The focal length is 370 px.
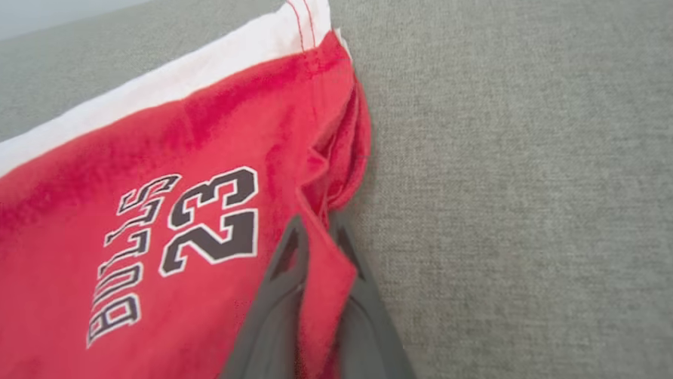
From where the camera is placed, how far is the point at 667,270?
0.097 metres

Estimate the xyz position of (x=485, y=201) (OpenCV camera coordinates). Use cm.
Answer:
(4.9, 0.4, 12.2)

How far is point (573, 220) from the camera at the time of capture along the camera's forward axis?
111 millimetres

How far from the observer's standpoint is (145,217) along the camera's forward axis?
5.17 inches

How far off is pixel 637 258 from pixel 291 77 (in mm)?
133

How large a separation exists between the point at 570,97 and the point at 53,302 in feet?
0.664

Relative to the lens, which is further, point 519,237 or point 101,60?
point 101,60

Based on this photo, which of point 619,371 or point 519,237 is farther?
point 519,237

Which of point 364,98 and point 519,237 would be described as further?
point 364,98

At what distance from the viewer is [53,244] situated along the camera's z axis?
140 mm

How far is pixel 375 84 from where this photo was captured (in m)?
0.166

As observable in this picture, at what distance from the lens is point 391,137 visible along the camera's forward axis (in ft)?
0.482

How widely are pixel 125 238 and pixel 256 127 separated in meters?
0.063

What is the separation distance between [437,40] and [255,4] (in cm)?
13.9

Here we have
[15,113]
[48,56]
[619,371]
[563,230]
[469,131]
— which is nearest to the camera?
[619,371]

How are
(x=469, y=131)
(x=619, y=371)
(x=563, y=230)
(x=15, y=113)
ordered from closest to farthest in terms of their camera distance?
(x=619, y=371) < (x=563, y=230) < (x=469, y=131) < (x=15, y=113)

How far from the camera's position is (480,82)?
15.1 cm

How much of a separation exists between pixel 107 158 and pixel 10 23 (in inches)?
21.13

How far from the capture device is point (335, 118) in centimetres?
13.7

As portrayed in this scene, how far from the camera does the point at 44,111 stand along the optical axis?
0.238 m

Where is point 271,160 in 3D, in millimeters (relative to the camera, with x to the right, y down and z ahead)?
(-23, -10, 131)

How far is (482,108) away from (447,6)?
2.90 inches

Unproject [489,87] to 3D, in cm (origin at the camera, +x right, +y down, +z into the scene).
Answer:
(6.0, -4.0, 14.8)
